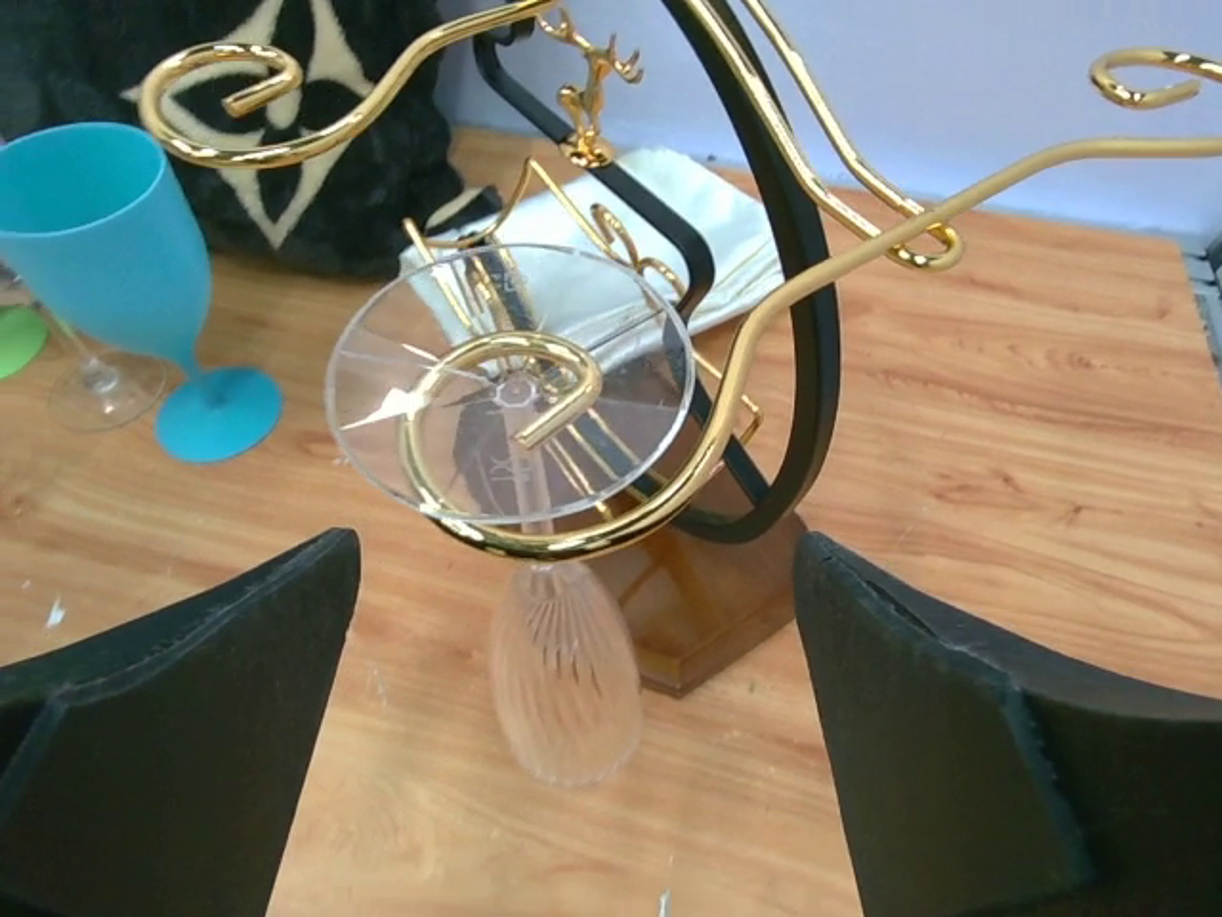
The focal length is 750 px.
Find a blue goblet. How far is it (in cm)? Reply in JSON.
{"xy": [100, 230], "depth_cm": 30.3}
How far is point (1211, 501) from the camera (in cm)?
42.7
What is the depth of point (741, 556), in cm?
38.9
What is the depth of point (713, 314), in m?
0.47
